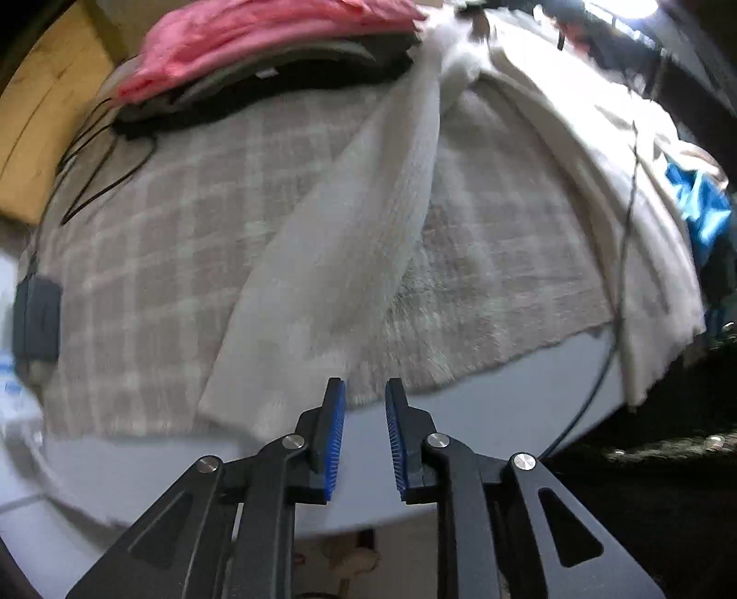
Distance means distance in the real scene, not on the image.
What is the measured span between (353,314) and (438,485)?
0.311 feet

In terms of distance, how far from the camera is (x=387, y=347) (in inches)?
5.67

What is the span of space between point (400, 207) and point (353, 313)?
62 millimetres

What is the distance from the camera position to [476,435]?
140mm

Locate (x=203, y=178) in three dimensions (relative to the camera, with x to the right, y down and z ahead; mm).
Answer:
(-108, -89, 152)

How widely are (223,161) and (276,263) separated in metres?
0.09

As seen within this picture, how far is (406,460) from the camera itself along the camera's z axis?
72 mm

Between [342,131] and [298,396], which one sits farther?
[342,131]

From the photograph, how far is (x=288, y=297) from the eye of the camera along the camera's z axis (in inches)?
5.44

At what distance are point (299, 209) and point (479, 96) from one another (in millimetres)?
207

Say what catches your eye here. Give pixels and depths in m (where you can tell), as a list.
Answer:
- cream knitted garment [349, 240]: 0.146 m
- black adapter [36, 317]
- plaid blanket [152, 257]: 0.140 m

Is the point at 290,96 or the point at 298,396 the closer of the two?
the point at 298,396

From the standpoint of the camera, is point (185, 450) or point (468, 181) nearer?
point (185, 450)

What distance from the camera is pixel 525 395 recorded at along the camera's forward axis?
14.6cm

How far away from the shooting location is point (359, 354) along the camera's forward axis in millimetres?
142

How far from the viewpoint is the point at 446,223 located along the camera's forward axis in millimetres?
159

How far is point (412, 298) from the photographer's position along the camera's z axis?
14.9 cm

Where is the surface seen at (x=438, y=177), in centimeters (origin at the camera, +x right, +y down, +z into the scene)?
(4.8, -8.7, 16.5)
